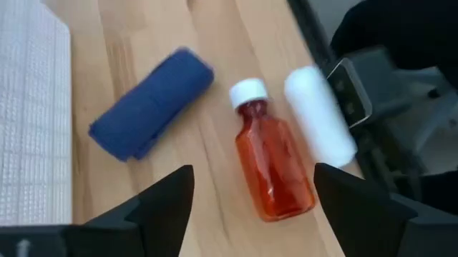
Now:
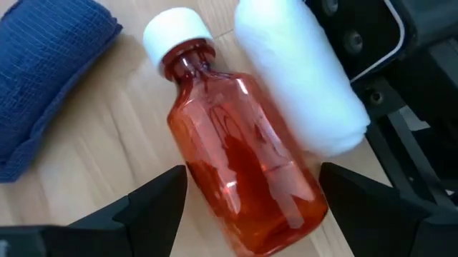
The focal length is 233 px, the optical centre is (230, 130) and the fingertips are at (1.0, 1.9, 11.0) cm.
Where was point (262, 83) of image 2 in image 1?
[295, 124]
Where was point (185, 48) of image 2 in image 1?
[251, 102]
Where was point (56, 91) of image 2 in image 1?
[174, 111]
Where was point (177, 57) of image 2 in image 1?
[246, 106]
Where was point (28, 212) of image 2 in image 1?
[142, 181]
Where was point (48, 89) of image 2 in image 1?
[172, 110]
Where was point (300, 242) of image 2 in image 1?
[301, 215]
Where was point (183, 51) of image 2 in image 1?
[250, 103]
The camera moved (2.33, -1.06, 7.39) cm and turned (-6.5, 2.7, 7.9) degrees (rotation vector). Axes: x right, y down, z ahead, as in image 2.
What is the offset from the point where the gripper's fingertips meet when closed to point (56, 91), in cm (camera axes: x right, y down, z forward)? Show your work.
In image 1: (174, 111)
Lens distortion: small
With the camera's turn undone = (174, 111) rotated by (6.5, -2.7, -7.9) degrees = (157, 93)
Disparity in x = 157 - 56 = 101 px
Pixels from centre = 157 - 230 = -73 px
Depth = (focal length · move right - pixels from centre · move ahead) / disparity = (233 · 2.33 - (-73) · 7.39) / 101 = (542.89 - (-539.47)) / 101 = 1082.36 / 101 = 10.7 cm
Right of the camera ≈ -8.2 cm
Down from the camera ≈ -1.9 cm
From the fingertips = (right, down, depth) - fingertips = (-8.2, -1.9, 10.7) - (1.0, 1.9, 11.0) = (-9.2, -3.8, -0.3) cm
Between the fingers? no
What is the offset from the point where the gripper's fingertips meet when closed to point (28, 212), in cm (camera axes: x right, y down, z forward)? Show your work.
In image 1: (142, 181)
Lens distortion: small
With the camera's turn undone = (142, 181) rotated by (6.5, -2.7, -7.9) degrees = (137, 167)
Disparity in x = 137 - 28 = 109 px
Pixels from centre = 137 - 230 = -93 px
Depth = (focal length · move right - pixels from centre · move ahead) / disparity = (233 · 2.33 - (-93) · 7.39) / 109 = (542.89 - (-687.27)) / 109 = 1230.16 / 109 = 11.3 cm
Right of the camera ≈ -10.0 cm
Down from the camera ≈ 4.0 cm
From the fingertips = (right, down, depth) - fingertips = (-10.0, 4.0, 11.3) - (1.0, 1.9, 11.0) = (-11.0, 2.1, 0.3) cm
Between the fingers? no
